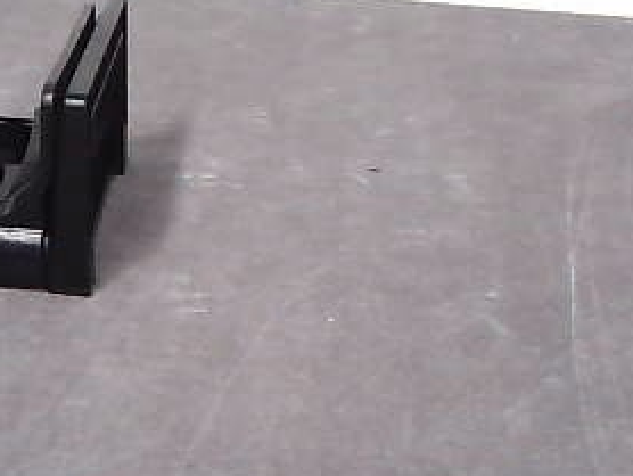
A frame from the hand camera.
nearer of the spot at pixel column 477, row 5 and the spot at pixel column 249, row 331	spot at pixel column 249, row 331
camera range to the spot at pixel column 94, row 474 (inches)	11.7
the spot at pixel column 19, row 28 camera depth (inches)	24.7
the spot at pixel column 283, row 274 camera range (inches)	16.2
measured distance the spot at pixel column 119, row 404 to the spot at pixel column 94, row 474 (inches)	1.4
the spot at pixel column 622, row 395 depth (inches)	14.3
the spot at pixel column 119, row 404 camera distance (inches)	12.9
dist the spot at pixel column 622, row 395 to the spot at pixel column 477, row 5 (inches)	17.8
